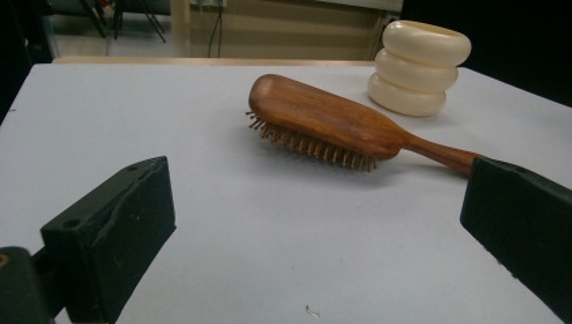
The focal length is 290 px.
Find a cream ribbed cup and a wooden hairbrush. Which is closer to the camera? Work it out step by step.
Cream ribbed cup: at (424, 51), depth ≈ 32.7 cm
Wooden hairbrush: at (323, 124), depth ≈ 22.2 cm
Depths: 22.2 < 32.7
Closer: wooden hairbrush
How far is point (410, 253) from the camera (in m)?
0.184
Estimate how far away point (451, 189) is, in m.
0.252
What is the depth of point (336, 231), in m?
0.189
